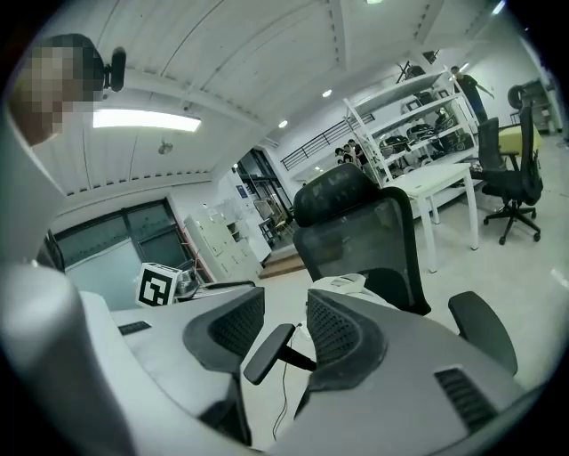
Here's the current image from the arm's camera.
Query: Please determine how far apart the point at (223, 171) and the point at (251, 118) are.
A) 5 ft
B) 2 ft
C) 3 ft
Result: A
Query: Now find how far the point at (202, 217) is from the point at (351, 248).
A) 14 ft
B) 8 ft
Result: B
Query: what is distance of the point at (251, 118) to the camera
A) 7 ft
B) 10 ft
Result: A
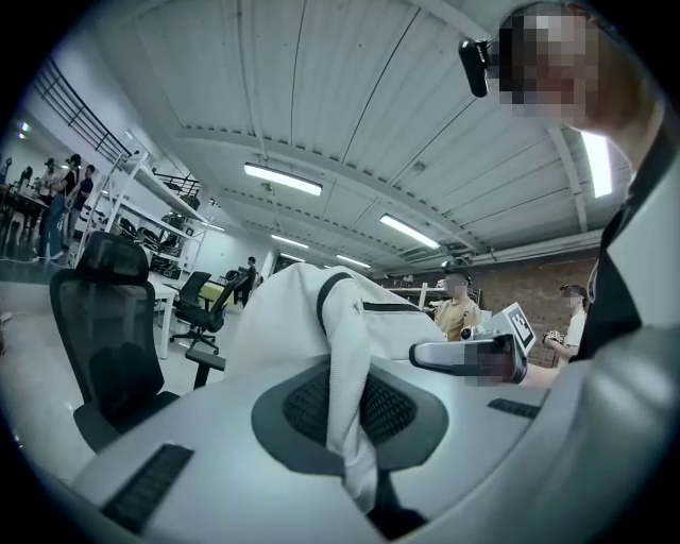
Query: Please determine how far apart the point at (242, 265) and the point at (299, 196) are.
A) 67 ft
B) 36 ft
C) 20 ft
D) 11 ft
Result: D
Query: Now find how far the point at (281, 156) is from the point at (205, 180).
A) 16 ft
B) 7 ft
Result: B
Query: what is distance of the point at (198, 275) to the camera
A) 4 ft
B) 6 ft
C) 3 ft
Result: B
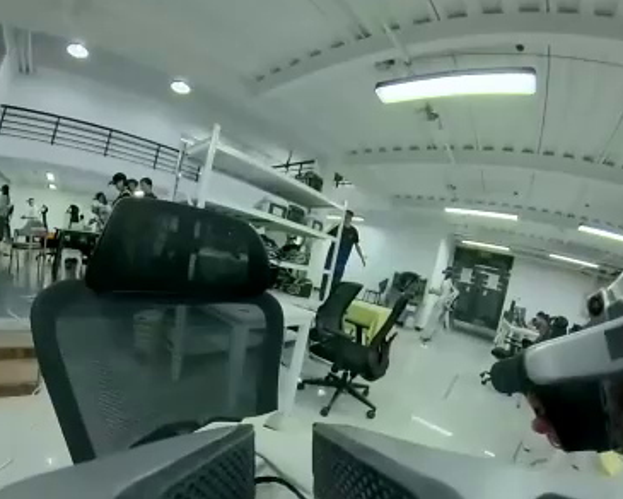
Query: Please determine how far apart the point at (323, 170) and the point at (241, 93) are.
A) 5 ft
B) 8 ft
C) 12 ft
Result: A
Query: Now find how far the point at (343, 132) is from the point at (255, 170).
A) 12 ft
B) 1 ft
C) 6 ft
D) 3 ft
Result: C
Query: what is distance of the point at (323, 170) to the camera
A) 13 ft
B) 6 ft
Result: A
